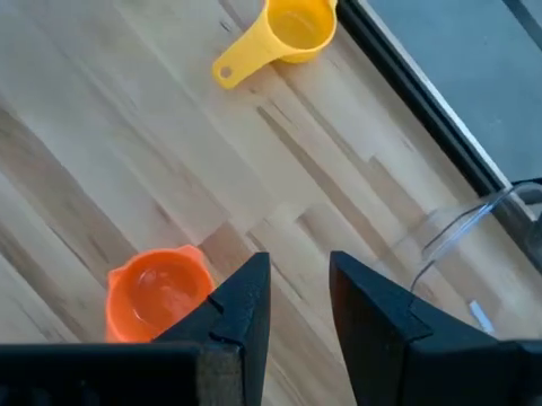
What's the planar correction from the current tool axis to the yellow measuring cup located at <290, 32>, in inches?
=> It's 0.5 in to the right and 3.6 in up.
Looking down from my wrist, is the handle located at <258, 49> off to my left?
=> yes
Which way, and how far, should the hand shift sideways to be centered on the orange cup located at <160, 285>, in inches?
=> 4.4 in to the left, roughly.
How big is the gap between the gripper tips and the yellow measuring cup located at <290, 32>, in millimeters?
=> 343 mm.
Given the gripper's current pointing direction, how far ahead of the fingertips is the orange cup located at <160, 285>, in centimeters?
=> 19.8 cm more.
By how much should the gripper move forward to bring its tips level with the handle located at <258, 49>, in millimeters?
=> 278 mm in the pointing direction.
